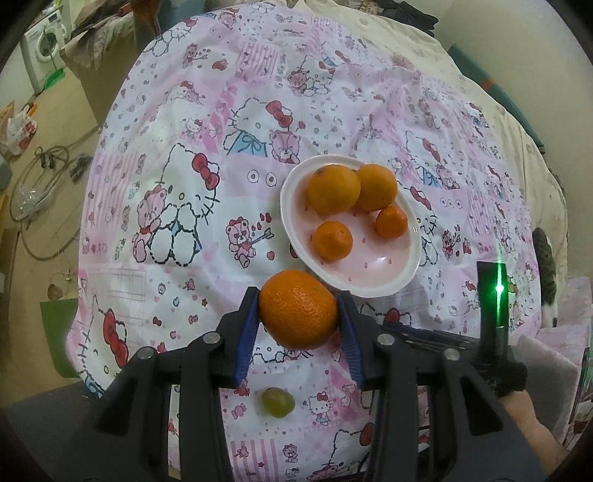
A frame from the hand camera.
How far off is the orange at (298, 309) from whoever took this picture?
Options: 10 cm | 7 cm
10 cm
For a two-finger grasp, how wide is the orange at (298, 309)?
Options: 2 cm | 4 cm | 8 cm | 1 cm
4 cm
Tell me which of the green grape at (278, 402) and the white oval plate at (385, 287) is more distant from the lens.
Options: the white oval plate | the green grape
the white oval plate
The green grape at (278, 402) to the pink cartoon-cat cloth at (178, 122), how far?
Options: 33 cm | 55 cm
33 cm
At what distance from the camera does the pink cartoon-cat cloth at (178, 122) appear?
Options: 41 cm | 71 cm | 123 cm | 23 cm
23 cm
